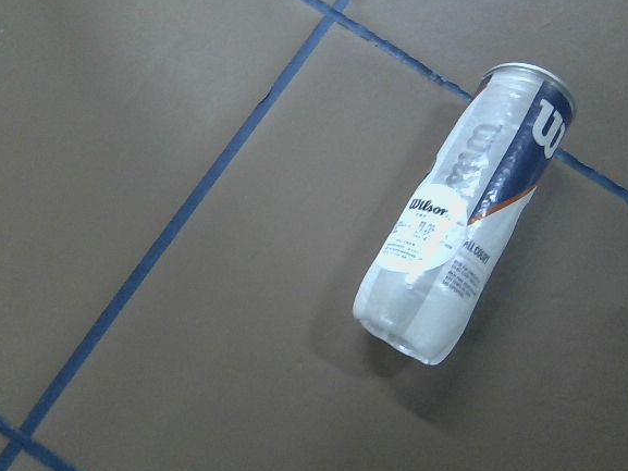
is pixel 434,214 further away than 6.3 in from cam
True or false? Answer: True
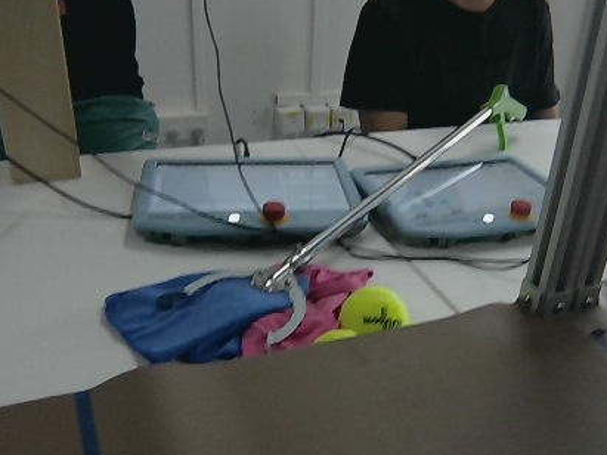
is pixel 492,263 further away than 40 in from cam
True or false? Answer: False
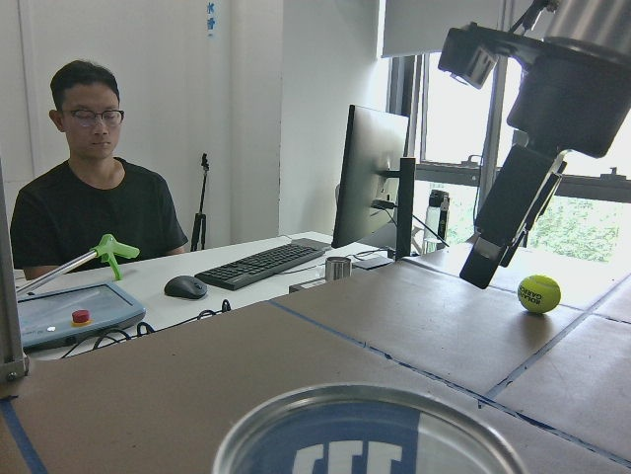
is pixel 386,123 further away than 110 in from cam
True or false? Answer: False
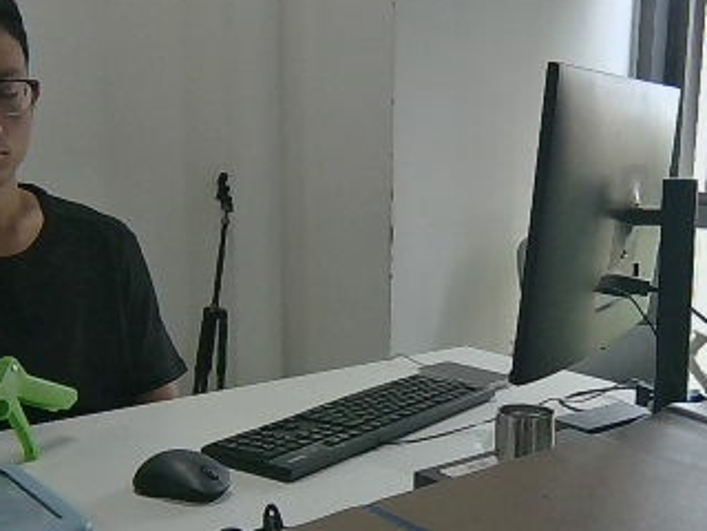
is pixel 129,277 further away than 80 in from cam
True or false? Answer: False
